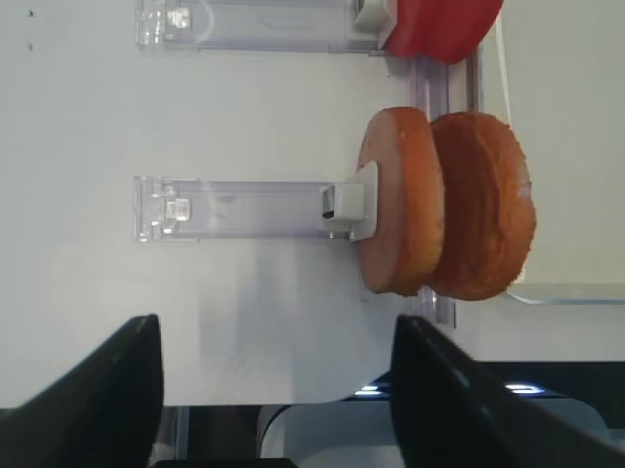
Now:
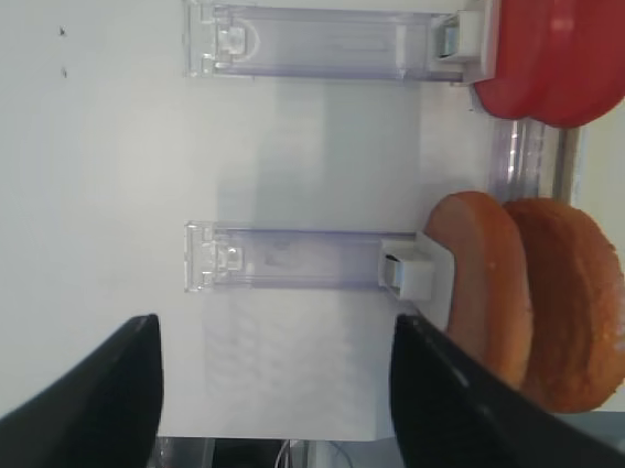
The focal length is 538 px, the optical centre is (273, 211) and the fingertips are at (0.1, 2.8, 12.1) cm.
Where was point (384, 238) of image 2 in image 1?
[323, 185]
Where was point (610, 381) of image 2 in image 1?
[521, 233]
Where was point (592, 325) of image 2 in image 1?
[496, 182]
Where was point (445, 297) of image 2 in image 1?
[373, 203]
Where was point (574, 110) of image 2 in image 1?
[462, 34]
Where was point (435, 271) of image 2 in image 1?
[365, 190]
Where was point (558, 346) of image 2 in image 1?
[475, 222]
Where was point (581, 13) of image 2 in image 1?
out of view
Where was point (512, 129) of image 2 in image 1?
[425, 89]
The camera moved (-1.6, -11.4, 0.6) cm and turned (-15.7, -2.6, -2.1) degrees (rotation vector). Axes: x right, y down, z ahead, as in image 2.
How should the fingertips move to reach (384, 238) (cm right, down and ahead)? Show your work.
Match in image 1: (323, 185)
Lens distortion: small
Corrected for the turn = (323, 185) rotated by (15.7, 2.6, 2.1) degrees = (355, 33)
Shift in y = 33 - 238 = -205 px
Pixels from centre = 33 - 211 = -178 px
Depth = (focal length * move down - pixels from centre * move ahead) / shift = (538 * (-11.4) - (-178) * 0.6) / (-205) = (-6133.2 - (-106.8)) / (-205) = -6026.4 / (-205) = 29.4 cm
Right of the camera = (x - centre x) * depth / focal length = (384 - 273) * 29.4 / 538 = 6.1 cm
Down from the camera = (y - centre y) * depth / focal length = (238 - 211) * 29.4 / 538 = 1.5 cm
Offset = (right, down, depth) - fingertips = (6.1, 1.5, 29.4) - (0.1, 2.8, 12.1) = (6.0, -1.3, 17.3) cm
Is that point where the fingertips would close? no
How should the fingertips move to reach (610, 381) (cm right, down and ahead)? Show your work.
Match in image 1: (521, 233)
Lens distortion: small
Corrected for the turn = (521, 233) rotated by (15.7, 2.6, 2.1) degrees = (560, 92)
Shift in y = 92 - 381 = -289 px
Pixels from centre = 92 - 211 = -119 px
Depth = (focal length * move down - pixels from centre * move ahead) / shift = (538 * (-11.4) - (-119) * 0.6) / (-289) = (-6133.2 - (-71.4)) / (-289) = -6061.8 / (-289) = 21.0 cm
Right of the camera: about 13.0 cm
Down from the camera: about 6.6 cm
Offset = (right, down, depth) - fingertips = (13.0, 6.6, 21.0) - (0.1, 2.8, 12.1) = (12.9, 3.8, 8.9) cm
Is that point where the fingertips would close? no
